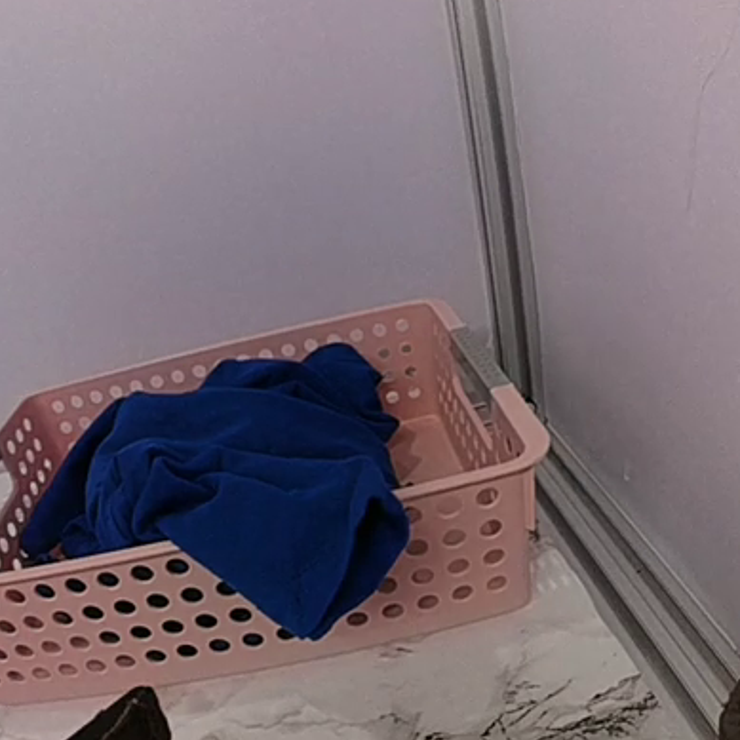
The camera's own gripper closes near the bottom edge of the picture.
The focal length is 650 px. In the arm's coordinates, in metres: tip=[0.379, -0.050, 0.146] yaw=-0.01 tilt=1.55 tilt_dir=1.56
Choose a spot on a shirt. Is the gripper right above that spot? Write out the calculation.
Shirt: pixel (234, 484)
Spot straight below the gripper: below the image
Offset right in the image: about -0.074 m
Offset up in the image: about 0.120 m
Image right, in the arm's axes = (cos(yaw), sin(yaw)) = (cos(-0.01), sin(-0.01)) = (1.000, -0.010)
Image up, in the arm's axes = (-sin(yaw), cos(yaw)) = (0.010, 1.000)
Move = offset right * image right + offset up * image up = -0.074 * (1.000, -0.010) + 0.120 * (0.010, 1.000) = (-0.073, 0.121) m
New position = tip + move = (0.379, -0.050) + (-0.073, 0.121) = (0.306, 0.071) m
Length of the move = sqrt((-0.073)^2 + 0.121^2) = 0.141 m
Lined up (within 0.02 m)? 0.141 >= 0.02, so no
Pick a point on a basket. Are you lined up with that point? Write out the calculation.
Basket: pixel (472, 512)
Spot straight below the gripper: below the image
Offset right in the image: about 0.004 m
Offset up in the image: about 0.133 m
Image right, in the arm's axes = (cos(yaw), sin(yaw)) = (cos(-0.01), sin(-0.01)) = (1.000, -0.010)
Image up, in the arm's axes = (-sin(yaw), cos(yaw)) = (0.010, 1.000)
Move = offset right * image right + offset up * image up = 0.004 * (1.000, -0.010) + 0.133 * (0.010, 1.000) = (0.005, 0.133) m
New position = tip + move = (0.379, -0.050) + (0.005, 0.133) = (0.384, 0.083) m
Length of the move = sqrt(0.005^2 + 0.133^2) = 0.133 m
Lined up (within 0.02 m)? 0.133 >= 0.02, so no
